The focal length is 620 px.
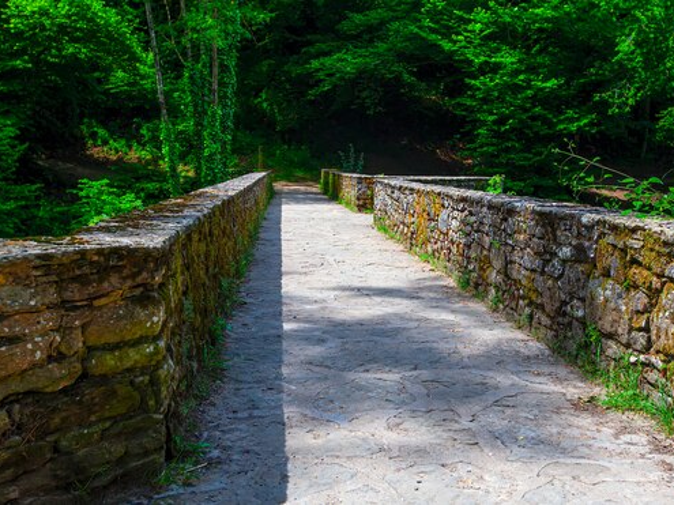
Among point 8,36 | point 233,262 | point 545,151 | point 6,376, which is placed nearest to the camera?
point 6,376

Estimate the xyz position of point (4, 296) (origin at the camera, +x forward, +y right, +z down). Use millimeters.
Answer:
(2286, -1212, 159)

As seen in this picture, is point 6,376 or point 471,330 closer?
point 6,376

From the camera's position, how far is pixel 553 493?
262 cm

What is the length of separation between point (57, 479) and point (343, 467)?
47.7 inches

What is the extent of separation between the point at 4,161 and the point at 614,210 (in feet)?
48.4

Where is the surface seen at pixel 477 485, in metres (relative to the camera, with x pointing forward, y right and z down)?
(2.71, 0.62, 1.03)

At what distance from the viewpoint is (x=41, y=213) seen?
15.7m

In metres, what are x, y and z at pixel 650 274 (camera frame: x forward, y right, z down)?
(3.56, 1.83, 0.13)

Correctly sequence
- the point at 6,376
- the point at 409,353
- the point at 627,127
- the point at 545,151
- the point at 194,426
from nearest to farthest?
the point at 6,376
the point at 194,426
the point at 409,353
the point at 545,151
the point at 627,127

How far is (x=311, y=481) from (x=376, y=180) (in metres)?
11.3

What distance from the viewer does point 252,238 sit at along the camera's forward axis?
10587 mm

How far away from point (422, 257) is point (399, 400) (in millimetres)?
5187

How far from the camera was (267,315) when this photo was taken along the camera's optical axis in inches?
229

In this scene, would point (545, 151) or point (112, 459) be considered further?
point (545, 151)

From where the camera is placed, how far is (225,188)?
8.60m

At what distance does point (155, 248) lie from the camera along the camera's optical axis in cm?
276

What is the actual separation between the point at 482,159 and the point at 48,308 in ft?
80.8

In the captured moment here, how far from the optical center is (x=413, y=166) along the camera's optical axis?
3175cm

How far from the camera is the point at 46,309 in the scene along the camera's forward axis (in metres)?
2.40

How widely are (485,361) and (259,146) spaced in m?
27.9

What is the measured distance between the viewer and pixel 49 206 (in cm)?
1691

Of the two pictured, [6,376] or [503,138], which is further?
[503,138]
